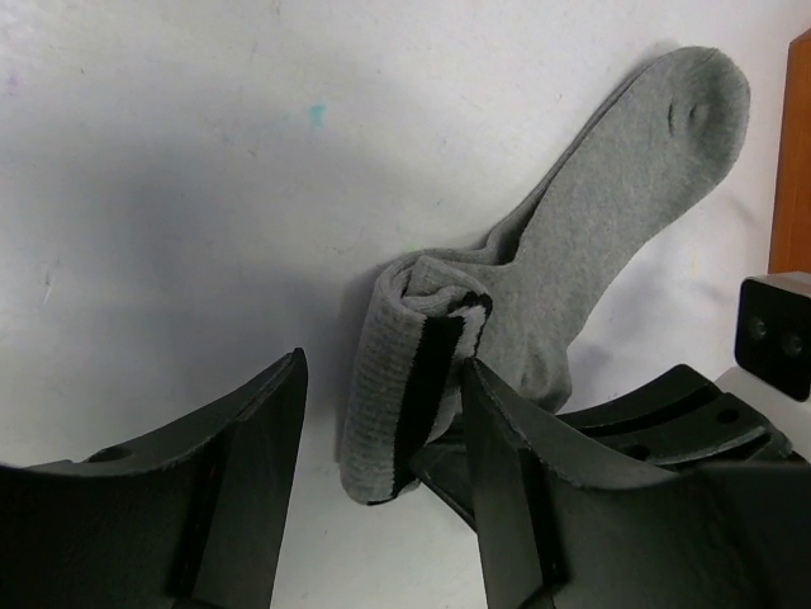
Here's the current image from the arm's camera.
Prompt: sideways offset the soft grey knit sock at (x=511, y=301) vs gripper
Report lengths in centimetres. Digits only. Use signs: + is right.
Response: 5.0

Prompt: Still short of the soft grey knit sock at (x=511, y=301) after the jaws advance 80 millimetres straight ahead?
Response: No

